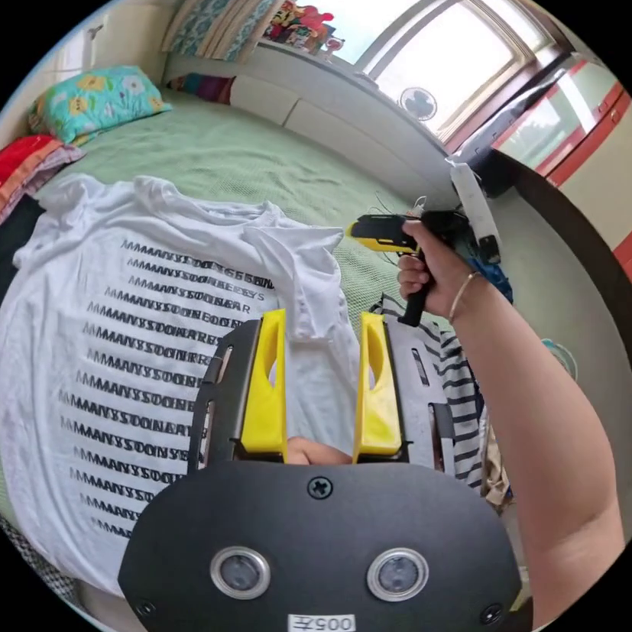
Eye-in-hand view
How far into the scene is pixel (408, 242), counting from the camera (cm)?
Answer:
23.7
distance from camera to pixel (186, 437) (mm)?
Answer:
179
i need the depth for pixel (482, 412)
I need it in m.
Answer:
0.345
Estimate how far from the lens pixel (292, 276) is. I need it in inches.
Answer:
12.9
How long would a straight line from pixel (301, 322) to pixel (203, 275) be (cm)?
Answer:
15.6
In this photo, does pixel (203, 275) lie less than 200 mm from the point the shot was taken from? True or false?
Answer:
false
